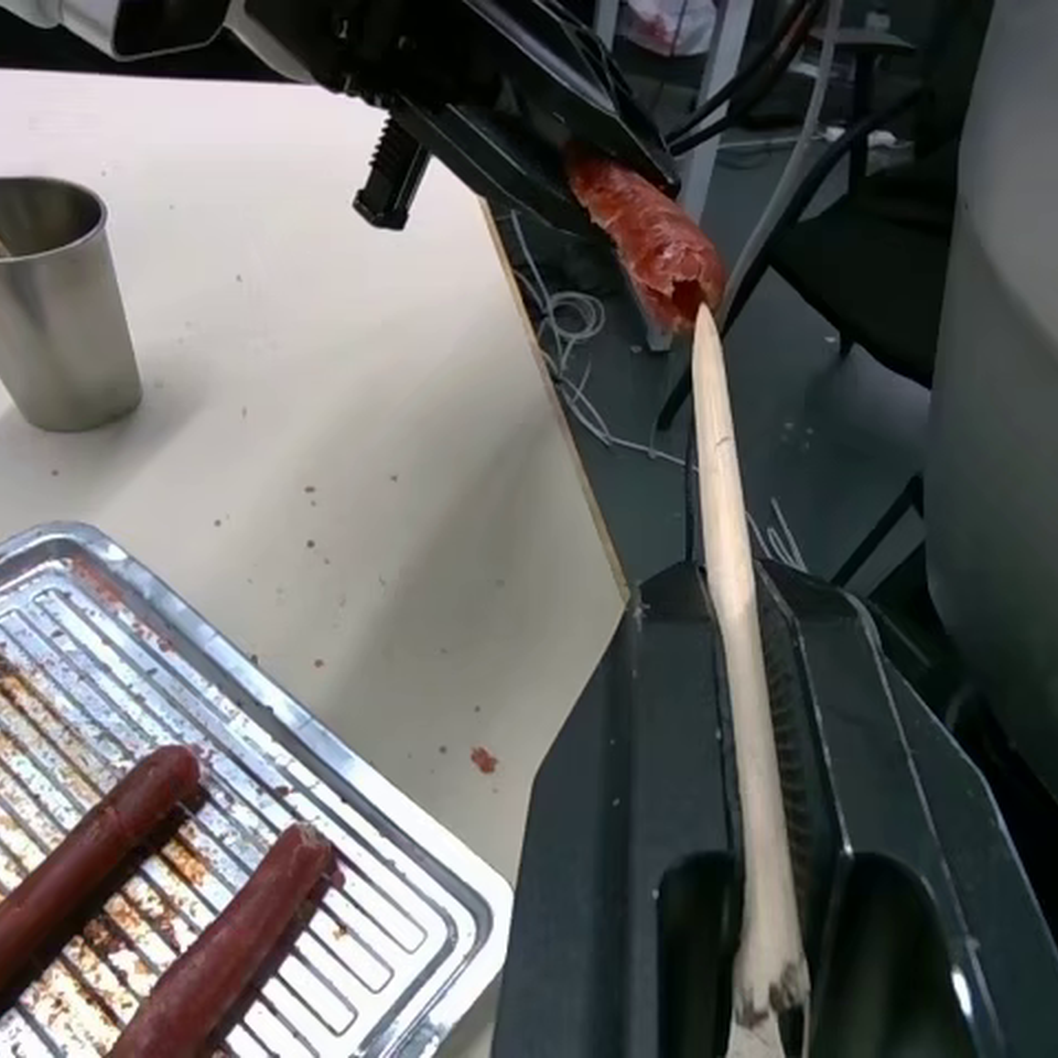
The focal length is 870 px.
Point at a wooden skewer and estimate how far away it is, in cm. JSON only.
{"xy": [768, 970], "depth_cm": 6.3}
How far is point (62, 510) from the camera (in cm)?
32.2
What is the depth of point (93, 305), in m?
0.326
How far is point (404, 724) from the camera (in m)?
0.281
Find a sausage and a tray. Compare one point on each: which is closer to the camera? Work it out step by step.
Sausage: pixel (5, 942), depth ≈ 20.6 cm
Tray: pixel (87, 666), depth ≈ 27.3 cm
Comparison: 20.6 < 27.3
Closer to the camera: sausage
